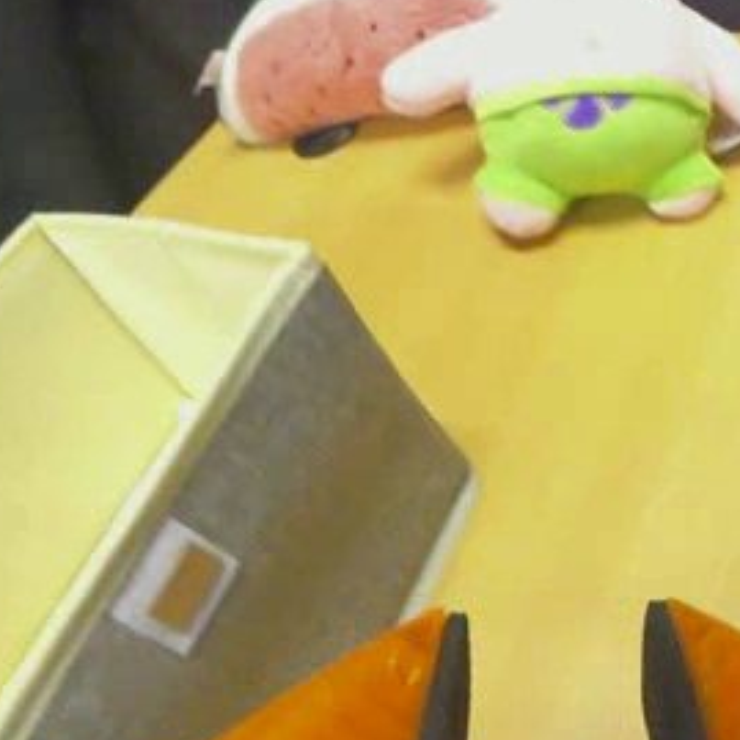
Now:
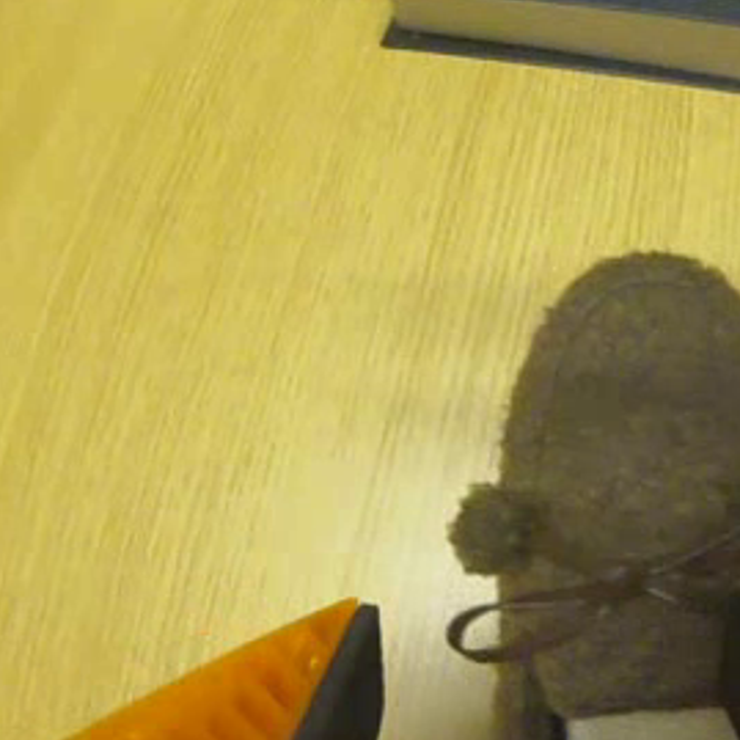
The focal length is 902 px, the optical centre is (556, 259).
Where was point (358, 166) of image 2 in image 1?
out of view
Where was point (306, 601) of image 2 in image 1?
out of view
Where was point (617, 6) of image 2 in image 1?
out of view
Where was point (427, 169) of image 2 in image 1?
out of view
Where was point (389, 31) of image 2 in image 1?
out of view
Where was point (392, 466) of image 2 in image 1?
out of view
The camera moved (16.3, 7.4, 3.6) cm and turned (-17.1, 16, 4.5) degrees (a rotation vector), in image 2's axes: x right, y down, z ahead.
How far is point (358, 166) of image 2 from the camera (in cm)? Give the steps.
Match in image 1: out of view, so can't triangulate
Depth by eye ≈ 33.0 cm
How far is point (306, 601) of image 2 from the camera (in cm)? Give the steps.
Match in image 1: out of view, so can't triangulate
Depth by eye ≈ 25.7 cm
